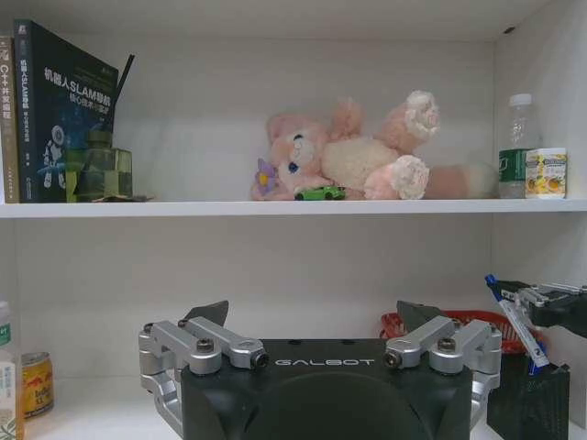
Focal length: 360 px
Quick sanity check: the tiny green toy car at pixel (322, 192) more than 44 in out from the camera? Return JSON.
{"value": false}
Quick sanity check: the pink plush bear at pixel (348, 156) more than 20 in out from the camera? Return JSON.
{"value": true}
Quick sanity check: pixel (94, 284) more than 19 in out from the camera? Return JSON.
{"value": true}
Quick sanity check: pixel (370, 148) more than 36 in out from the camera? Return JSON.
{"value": false}
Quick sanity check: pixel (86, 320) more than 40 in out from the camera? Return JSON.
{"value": false}
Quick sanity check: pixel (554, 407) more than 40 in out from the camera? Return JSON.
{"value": false}
